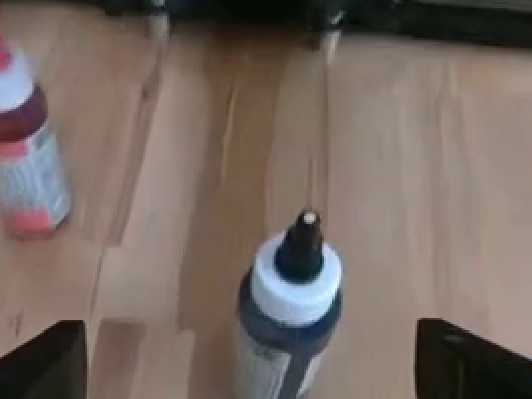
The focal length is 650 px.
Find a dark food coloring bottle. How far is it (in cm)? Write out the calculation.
Pixel: (291, 289)
Edges: (239, 313), (338, 319)
Span in the image = √((338 − 239)² + (319 − 313)²) = 99 px
Physical span ≈ 3.2 cm
Depth = focal length × physical span / span in the image = 650 × 3.2 / 99 = 21.0 cm
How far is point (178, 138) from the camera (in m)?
0.362
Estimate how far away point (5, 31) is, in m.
0.413
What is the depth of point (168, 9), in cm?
39.6
